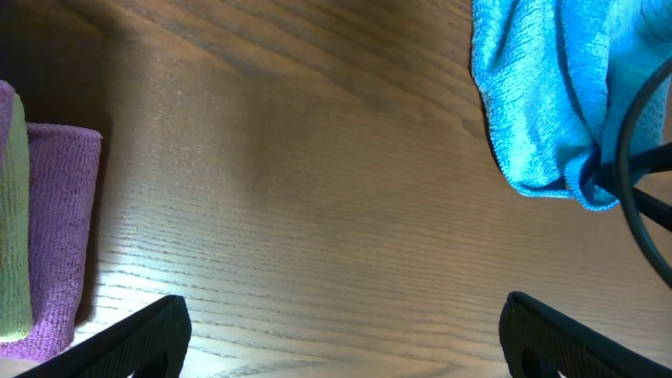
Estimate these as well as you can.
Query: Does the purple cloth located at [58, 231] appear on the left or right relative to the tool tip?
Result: Left.
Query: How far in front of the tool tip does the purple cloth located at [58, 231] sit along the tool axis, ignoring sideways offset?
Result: 6.8 cm.
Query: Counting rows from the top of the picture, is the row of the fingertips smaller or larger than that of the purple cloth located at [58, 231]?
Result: Larger.
